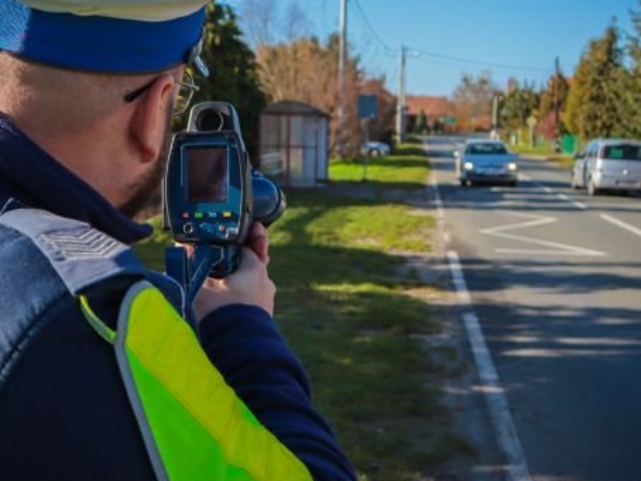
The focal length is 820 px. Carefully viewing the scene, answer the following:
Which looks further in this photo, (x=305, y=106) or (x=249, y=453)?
(x=305, y=106)

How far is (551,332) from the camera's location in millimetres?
7826

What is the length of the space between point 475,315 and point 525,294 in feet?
4.52

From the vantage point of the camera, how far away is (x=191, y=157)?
143 cm

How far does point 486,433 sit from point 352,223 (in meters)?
10.9

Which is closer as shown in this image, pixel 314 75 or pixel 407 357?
pixel 407 357

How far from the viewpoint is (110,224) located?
1.18 metres

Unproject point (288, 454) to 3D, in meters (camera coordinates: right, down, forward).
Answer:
(-0.04, 0.27, 1.05)

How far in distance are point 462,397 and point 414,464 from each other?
4.24 ft

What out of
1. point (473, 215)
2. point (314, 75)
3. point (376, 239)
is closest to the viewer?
point (376, 239)

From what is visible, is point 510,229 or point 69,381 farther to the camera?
point 510,229

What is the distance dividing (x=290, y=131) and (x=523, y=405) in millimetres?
17809

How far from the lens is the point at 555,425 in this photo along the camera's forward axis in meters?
5.35

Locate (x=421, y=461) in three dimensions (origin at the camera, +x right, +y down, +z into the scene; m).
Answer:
(0.55, 1.23, 4.68)

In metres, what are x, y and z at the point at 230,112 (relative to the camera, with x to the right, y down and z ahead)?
(-0.16, -0.23, 1.46)

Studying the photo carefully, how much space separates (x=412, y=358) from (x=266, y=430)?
5720mm

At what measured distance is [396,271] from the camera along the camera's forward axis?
35.6ft

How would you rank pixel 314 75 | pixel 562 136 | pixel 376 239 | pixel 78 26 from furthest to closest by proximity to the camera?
pixel 562 136, pixel 314 75, pixel 376 239, pixel 78 26

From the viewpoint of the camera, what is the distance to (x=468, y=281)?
33.9 feet

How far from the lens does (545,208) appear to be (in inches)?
786

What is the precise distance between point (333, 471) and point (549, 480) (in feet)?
12.3

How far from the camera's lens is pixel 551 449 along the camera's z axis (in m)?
4.96

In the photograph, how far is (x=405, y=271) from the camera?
10.9 metres
